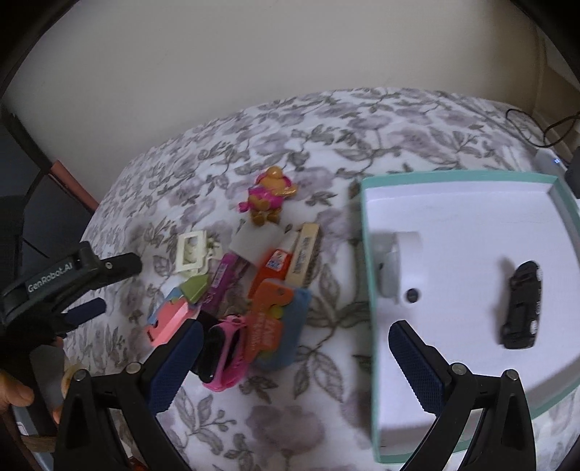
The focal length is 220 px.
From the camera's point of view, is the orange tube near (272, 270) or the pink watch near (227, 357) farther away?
orange tube
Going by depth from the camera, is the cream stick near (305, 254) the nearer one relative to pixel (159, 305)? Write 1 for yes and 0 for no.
1
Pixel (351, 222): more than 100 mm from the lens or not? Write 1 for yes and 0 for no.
1
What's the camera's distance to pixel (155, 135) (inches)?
22.5
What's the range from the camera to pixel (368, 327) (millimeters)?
163
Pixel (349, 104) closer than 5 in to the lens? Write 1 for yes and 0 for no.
0
